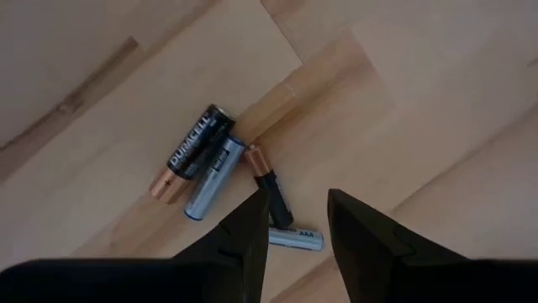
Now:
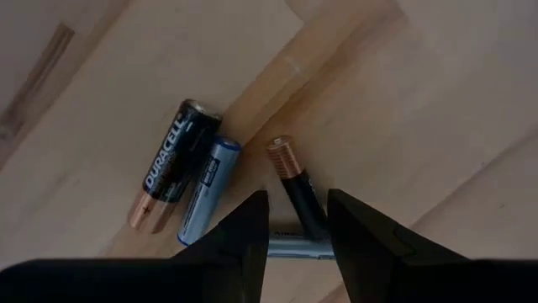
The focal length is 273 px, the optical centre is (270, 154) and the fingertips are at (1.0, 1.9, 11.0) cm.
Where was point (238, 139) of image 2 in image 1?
[244, 138]
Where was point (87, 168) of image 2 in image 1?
[125, 145]
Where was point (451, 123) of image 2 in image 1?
[398, 149]
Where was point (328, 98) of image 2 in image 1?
[312, 117]
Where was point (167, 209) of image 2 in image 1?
[183, 184]
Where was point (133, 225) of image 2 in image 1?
[153, 194]
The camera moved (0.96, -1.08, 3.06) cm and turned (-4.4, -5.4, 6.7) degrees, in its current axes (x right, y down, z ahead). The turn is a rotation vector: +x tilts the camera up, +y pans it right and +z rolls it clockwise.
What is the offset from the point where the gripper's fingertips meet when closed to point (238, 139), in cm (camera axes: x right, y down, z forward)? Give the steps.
Match in image 1: (244, 138)
Lens distortion: small
With the camera's turn undone = (244, 138) rotated by (4.4, 5.4, -6.7) degrees = (267, 119)
Parallax in x = 267 - 238 = 29 px
Pixels from centre = 267 - 270 = -3 px
Depth = (focal length × move right - pixels from centre × move ahead) / parallax = (273 × 0.96 - (-3) × 3.06) / 29 = (262.08 - (-9.18)) / 29 = 271.26 / 29 = 9.4 cm
Right of the camera = (x - centre x) × depth / focal length = (238 - 270) × 9.4 / 273 = -1.1 cm
Down from the camera = (y - centre y) × depth / focal length = (139 - 154) × 9.4 / 273 = -0.5 cm
Offset = (right, down, depth) - fingertips = (-1.1, -0.5, 9.4) - (1.0, 1.9, 11.0) = (-2.1, -2.4, -1.6) cm
Would closing now pinch that exact spot? no
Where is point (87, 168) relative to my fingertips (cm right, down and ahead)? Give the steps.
Match in image 1: (125, 145)
Lens distortion: small
With the camera's turn undone = (125, 145) rotated by (4.4, 5.4, -6.7) degrees = (155, 140)
Parallax in x = 155 - 87 = 68 px
Pixels from centre = 155 - 270 = -115 px
Depth = (focal length × move right - pixels from centre × move ahead) / parallax = (273 × 0.96 - (-115) × 3.06) / 68 = (262.08 - (-351.9)) / 68 = 613.98 / 68 = 9.0 cm
Right of the camera = (x - centre x) × depth / focal length = (87 - 270) × 9.0 / 273 = -6.0 cm
Down from the camera = (y - centre y) × depth / focal length = (168 - 154) × 9.0 / 273 = 0.5 cm
Offset = (right, down, depth) - fingertips = (-6.0, 0.5, 9.0) - (1.0, 1.9, 11.0) = (-7.0, -1.4, -2.0) cm
Would closing now pinch that exact spot? no
